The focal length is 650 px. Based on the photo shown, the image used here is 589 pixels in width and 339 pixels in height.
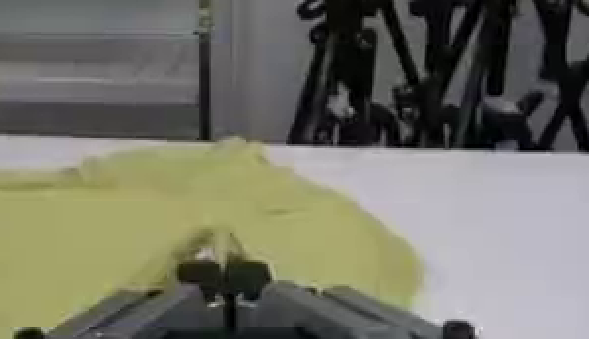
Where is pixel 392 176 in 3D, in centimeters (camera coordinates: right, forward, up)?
(7.7, 54.2, -0.5)

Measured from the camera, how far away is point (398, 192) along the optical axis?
51.6 centimetres

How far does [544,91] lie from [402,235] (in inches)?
38.93

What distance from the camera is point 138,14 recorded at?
1355 mm

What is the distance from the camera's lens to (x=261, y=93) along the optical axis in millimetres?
1560

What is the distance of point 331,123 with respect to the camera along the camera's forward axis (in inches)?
45.02

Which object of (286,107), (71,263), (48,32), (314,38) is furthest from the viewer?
(286,107)

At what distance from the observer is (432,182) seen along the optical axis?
536 mm

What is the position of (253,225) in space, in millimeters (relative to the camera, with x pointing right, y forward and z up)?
(-30, 448, -38)

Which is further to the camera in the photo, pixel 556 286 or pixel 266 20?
pixel 266 20

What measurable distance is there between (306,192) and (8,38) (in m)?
1.047

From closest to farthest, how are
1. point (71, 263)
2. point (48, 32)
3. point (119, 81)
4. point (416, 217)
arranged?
1. point (71, 263)
2. point (416, 217)
3. point (119, 81)
4. point (48, 32)

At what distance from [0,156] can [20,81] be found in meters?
0.540

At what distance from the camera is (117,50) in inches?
48.35

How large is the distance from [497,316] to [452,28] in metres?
0.946

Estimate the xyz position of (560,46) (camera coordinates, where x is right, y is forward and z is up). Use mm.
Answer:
(483, 1261, 228)

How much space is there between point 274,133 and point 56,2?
0.591m

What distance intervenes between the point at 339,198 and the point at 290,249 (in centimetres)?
8.1

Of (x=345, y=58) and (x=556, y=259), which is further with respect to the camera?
(x=345, y=58)

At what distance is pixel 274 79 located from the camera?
1552mm

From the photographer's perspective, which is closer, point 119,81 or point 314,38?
point 119,81

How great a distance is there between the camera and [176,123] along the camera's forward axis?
1.403 m

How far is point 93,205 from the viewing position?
1.520ft
